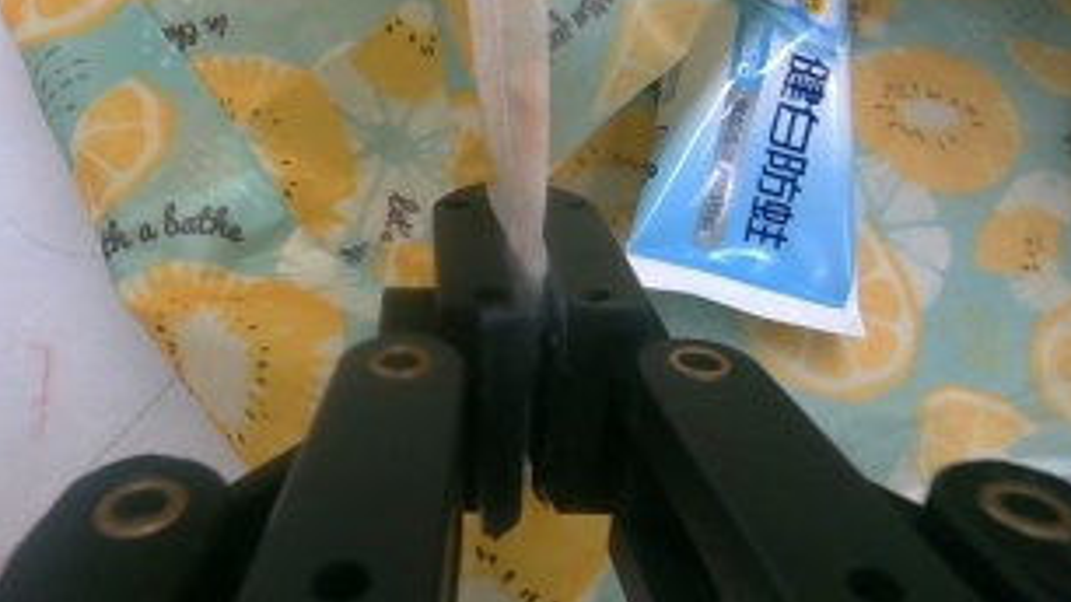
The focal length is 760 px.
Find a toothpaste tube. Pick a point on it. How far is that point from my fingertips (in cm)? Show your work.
Where the fingertips would meet: at (488, 289), depth: about 10.8 cm
Toothpaste tube: at (747, 218), depth: about 16.5 cm
Ahead = object depth - fingertip depth = 16.5 - 10.8 = 5.7 cm
Right of the fingertips: about 5.9 cm
Down from the fingertips: about -1.8 cm
Total distance = sqrt(ahead^2 + right^2 + down^2) = sqrt(5.7^2 + 5.9^2 + (-1.8)^2) = 8.4 cm
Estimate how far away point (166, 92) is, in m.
0.167
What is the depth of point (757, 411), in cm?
7.3
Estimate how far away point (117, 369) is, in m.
0.156
